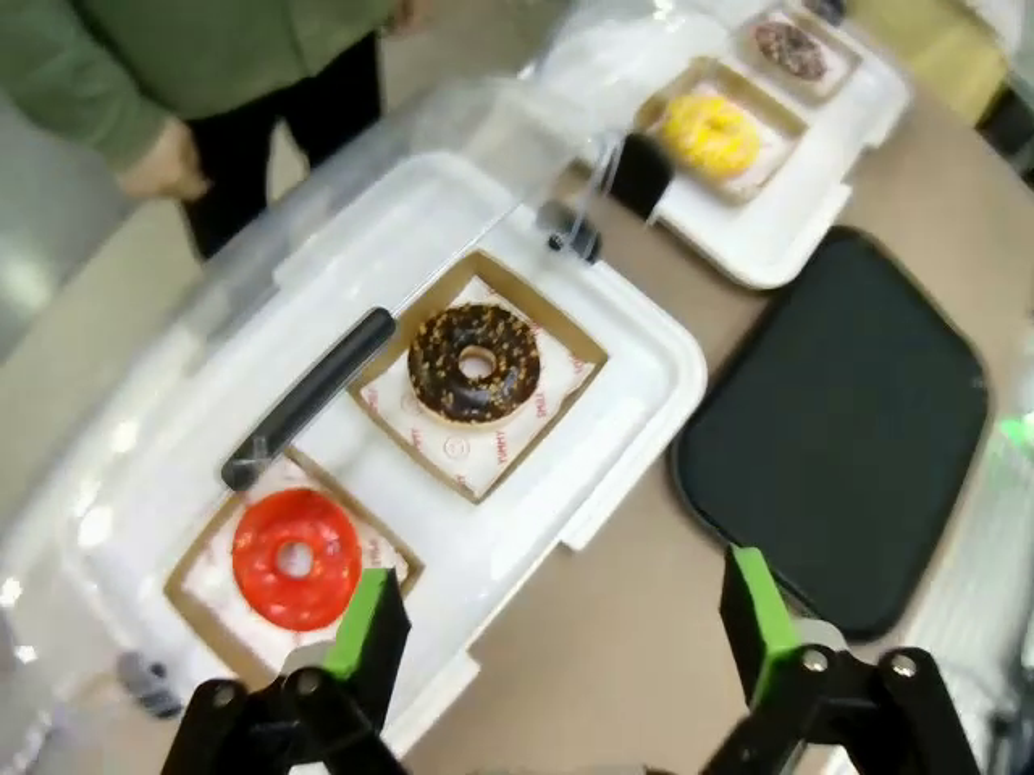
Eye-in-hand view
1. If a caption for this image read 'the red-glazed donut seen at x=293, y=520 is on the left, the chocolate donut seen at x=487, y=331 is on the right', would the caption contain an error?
No
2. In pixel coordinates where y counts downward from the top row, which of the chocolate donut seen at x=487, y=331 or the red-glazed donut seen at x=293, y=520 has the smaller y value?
The chocolate donut
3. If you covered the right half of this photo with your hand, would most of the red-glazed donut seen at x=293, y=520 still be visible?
Yes
